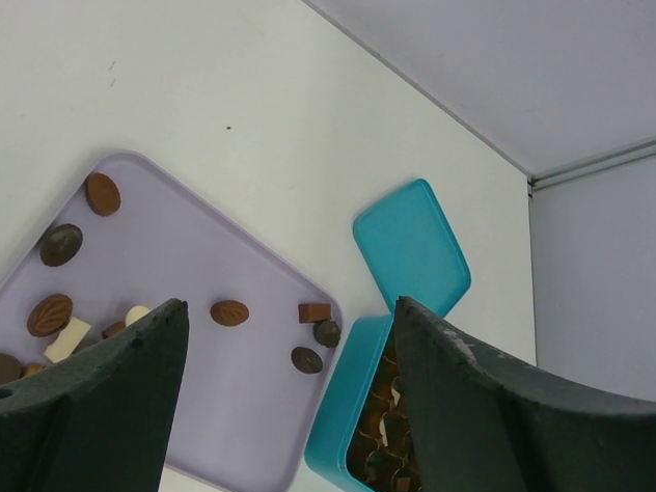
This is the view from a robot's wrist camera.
Counting only the direction the gripper points, the chocolate located at (63,238) is ahead of the jaw tips by 14.5 centimetres.
The forward distance from the fingertips along the approach axis to the lilac tray located at (164,251) is 18.0 centimetres.
The left/right gap between the gripper fingers and the chocolate located at (63,238) measures 17.5 centimetres left.
